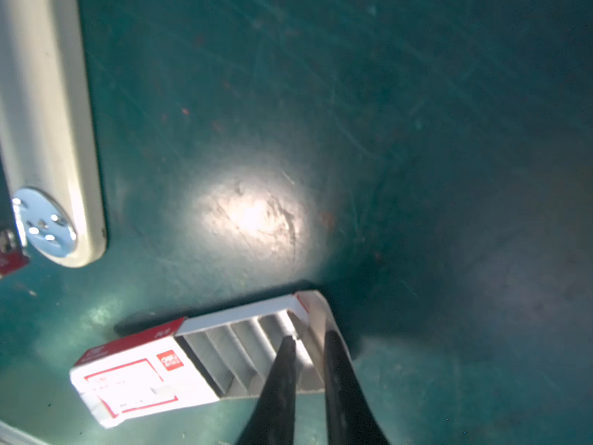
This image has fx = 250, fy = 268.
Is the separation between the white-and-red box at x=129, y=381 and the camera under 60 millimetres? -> no
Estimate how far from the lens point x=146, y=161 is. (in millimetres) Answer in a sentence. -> The z-distance from the camera to point x=146, y=161 is 86 millimetres.
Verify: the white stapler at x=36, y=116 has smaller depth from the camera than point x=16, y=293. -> yes
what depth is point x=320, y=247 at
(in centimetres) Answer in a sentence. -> Along the camera's viewing axis, point x=320, y=247 is 8.3 centimetres out.
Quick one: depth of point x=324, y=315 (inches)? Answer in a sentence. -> From where the picture was taken, point x=324, y=315 is about 3.6 inches away.
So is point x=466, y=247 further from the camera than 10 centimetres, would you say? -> no
